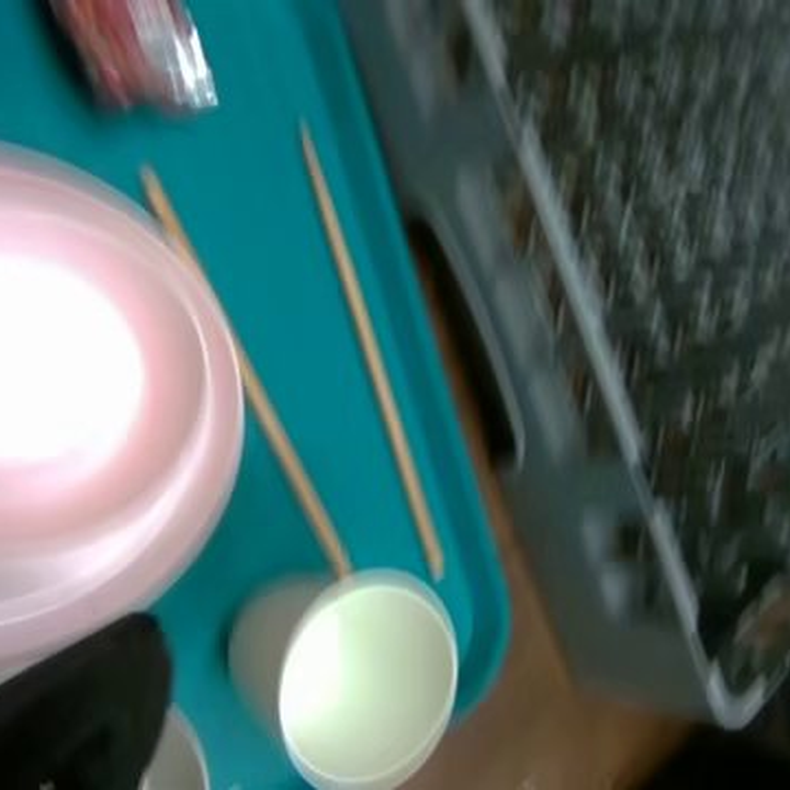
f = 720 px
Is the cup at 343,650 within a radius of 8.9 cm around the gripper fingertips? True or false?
False.
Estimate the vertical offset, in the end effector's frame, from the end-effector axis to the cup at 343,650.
Down: 14.0 cm.
